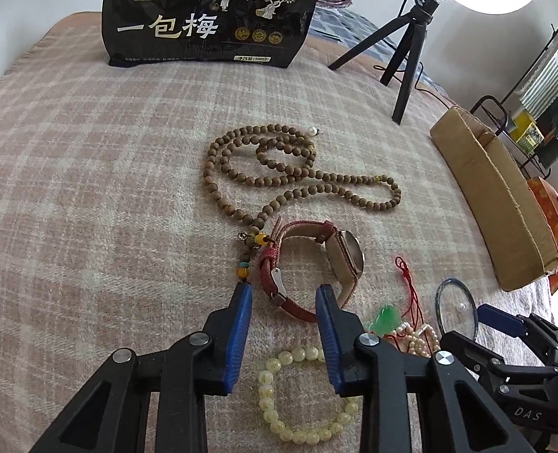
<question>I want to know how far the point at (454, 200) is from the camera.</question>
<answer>Around 25.3 cm.</answer>
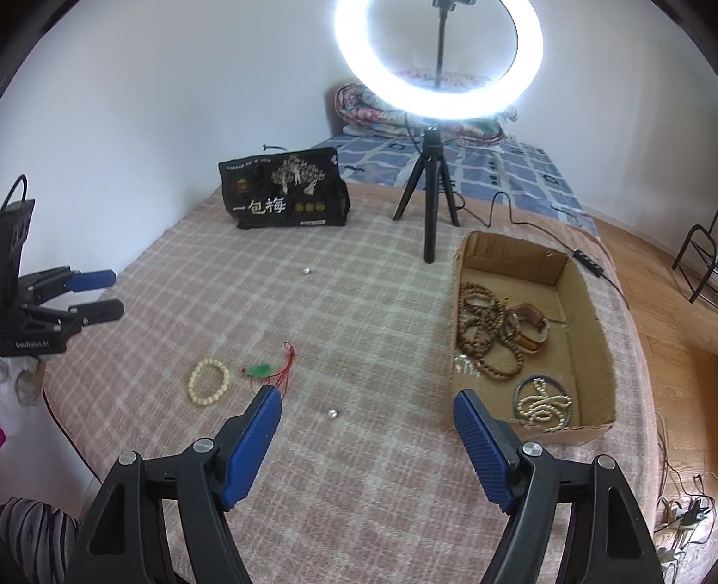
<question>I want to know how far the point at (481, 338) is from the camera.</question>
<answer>Around 30.0 cm.</answer>
